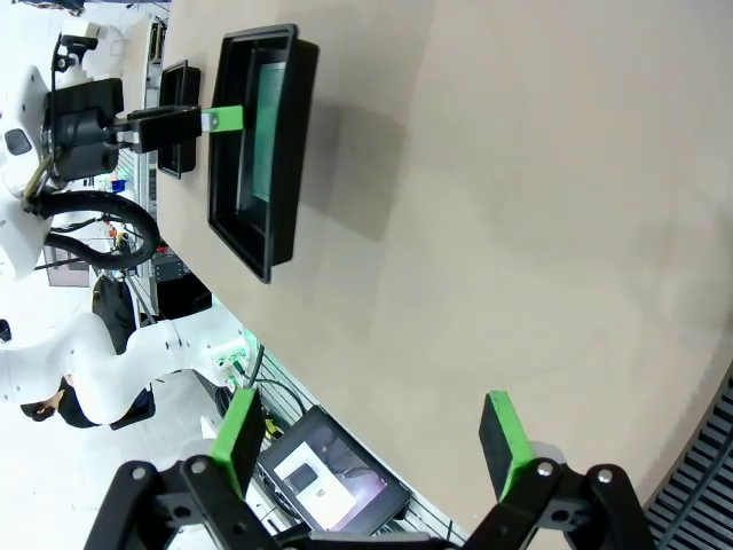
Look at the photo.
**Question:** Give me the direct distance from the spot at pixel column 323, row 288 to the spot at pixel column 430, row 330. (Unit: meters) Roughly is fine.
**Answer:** Approximately 0.13 m.

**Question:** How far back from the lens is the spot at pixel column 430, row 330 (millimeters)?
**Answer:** Approximately 302 mm.

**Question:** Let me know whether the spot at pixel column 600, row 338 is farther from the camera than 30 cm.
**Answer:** No.

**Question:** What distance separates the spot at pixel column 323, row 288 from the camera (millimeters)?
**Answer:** Approximately 393 mm.

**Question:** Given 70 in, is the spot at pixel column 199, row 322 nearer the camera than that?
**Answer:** Yes.

